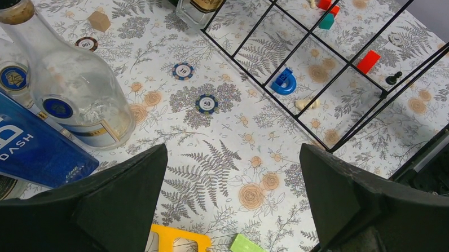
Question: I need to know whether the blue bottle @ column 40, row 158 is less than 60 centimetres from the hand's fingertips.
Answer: Yes

